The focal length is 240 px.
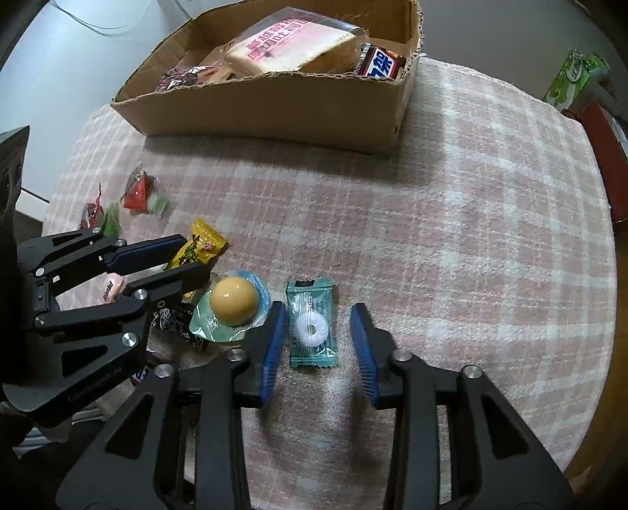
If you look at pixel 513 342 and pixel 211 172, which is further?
pixel 211 172

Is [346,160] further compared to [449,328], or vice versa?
[346,160]

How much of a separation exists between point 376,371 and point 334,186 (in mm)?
108

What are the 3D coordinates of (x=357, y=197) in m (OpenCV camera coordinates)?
(0.025, -0.031, 0.141)

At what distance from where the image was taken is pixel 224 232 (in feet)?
0.49

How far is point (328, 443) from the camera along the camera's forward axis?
0.11 meters

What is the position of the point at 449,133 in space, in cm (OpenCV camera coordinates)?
(9.8, -8.3, 14.2)

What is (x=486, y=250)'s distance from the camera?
0.12 m

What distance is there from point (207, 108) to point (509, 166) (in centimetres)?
21.8

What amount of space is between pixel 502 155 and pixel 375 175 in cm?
10.6

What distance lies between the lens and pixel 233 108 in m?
0.13

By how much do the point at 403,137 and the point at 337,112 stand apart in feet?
0.20

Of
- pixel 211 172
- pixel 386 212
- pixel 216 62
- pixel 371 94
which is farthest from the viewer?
pixel 216 62

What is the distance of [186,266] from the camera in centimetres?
12.5

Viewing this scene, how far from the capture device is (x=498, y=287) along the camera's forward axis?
114 millimetres

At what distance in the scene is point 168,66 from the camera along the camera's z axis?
17.9cm

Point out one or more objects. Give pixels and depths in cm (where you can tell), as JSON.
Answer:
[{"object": "mint", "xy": [311, 328], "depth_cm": 11.5}, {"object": "green carton", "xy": [571, 81]}]

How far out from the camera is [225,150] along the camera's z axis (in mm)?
168
